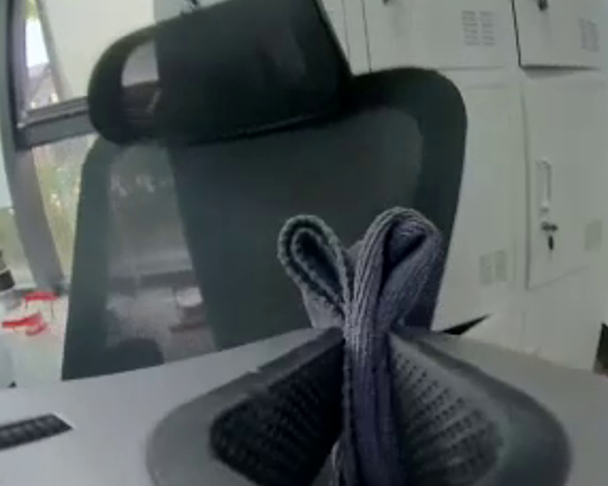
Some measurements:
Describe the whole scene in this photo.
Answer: A gripper with two dark, textured fingers is pinching a folded grey-blue cloth above a pale table. Behind the table is a black mesh office chair with a headrest. White lockers stand in the background on the right, and there is a window on the left.
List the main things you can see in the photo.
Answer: A gripper, a folded grey-blue cloth, a pale table, a black mesh office chair, white lockers, a window and some red items on the left are in view.
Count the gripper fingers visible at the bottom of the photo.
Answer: There are two gripper fingers visible.
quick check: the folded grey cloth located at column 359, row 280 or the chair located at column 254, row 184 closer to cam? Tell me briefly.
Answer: The folded grey cloth, by the look of it.
